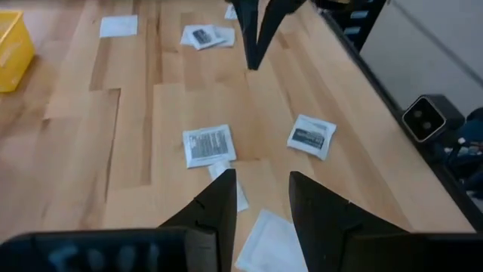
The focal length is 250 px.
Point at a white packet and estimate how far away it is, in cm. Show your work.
Position in the image: (312, 131)
Endpoints: (292, 129), (329, 142)
Size in the image = √((329 - 292)² + (142 - 129)²) = 39 px
True size ≈ 4.7 cm
Distance = focal length × true size / size in the image = 250 × 4.7 / 39 = 30.1 cm
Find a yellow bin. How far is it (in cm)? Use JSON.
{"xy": [17, 50], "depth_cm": 32.4}
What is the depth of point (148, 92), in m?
0.334
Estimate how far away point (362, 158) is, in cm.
28.7
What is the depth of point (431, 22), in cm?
152.3
